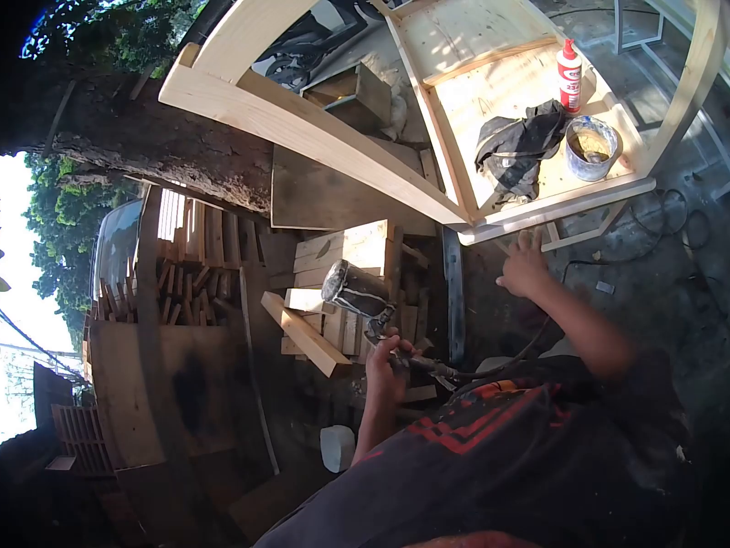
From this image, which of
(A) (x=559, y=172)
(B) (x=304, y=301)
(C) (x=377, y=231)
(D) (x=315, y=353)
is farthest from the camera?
(C) (x=377, y=231)

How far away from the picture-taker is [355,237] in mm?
1196

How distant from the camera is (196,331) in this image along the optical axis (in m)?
1.139

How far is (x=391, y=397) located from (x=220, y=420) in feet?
3.437

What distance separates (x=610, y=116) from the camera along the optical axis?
0.438 metres

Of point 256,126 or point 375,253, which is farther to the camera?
point 375,253

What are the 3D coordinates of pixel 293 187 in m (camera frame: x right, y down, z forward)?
(-0.317, -0.373, 1.160)

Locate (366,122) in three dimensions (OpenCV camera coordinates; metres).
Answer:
(-0.009, -0.848, 1.409)

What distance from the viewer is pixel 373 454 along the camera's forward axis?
277 mm

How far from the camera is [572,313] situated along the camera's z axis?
1.166ft

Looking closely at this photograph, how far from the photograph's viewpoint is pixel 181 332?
105.7 centimetres

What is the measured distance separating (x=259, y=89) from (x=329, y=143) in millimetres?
100

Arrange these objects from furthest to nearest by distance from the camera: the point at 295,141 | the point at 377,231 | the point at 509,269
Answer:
the point at 377,231, the point at 509,269, the point at 295,141

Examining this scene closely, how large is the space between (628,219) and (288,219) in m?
1.601

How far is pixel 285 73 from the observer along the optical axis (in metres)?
2.198

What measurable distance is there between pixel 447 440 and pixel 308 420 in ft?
3.796

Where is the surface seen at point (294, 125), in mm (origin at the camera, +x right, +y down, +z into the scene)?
(-68, -137, 228)

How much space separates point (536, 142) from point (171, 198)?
220.8cm

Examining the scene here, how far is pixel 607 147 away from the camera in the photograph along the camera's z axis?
0.445 metres

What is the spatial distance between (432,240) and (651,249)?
1.254 metres

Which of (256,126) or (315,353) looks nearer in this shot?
(256,126)

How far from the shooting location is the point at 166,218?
1730 mm

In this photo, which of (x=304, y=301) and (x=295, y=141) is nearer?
(x=295, y=141)
